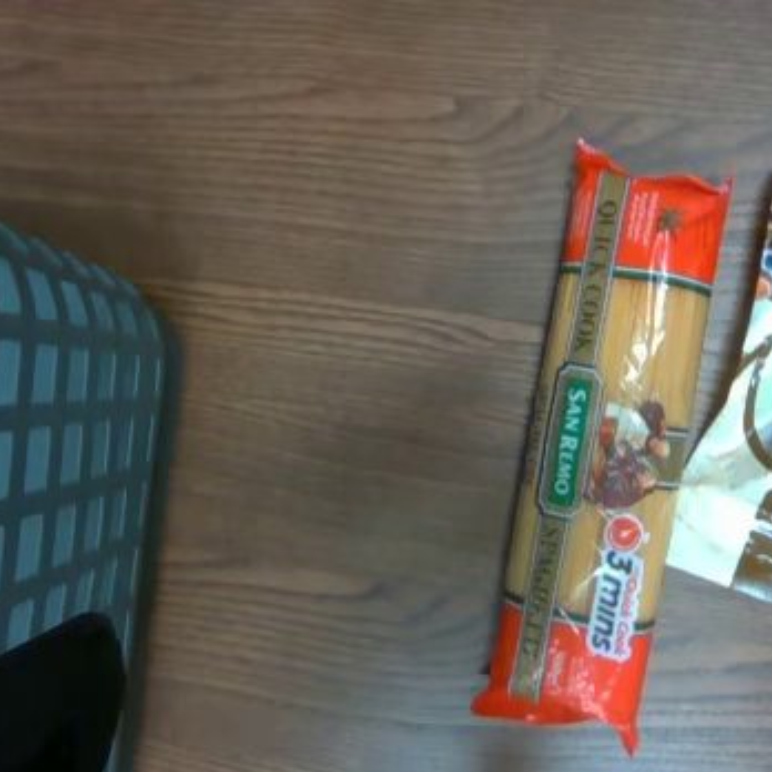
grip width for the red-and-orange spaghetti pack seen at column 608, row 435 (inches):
3.2
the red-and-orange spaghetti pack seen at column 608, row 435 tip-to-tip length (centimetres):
28.5
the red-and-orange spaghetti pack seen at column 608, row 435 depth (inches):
14.5
